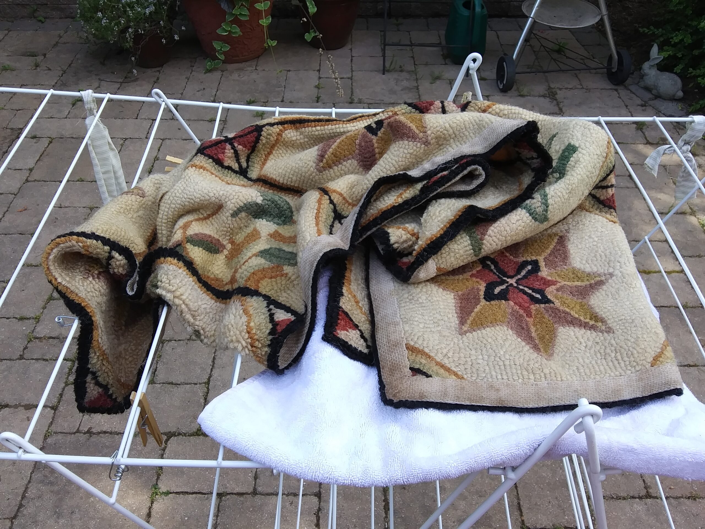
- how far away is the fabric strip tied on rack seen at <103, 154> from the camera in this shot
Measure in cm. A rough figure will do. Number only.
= 123
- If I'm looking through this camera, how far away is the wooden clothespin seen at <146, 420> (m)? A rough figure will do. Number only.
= 0.96
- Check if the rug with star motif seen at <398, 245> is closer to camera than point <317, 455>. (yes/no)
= no
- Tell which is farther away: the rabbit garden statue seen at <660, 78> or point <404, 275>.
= rabbit garden statue seen at <660, 78>
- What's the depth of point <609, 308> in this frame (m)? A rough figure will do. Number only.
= 0.94
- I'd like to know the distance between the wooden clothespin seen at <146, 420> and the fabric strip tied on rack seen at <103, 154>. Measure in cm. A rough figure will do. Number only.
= 52
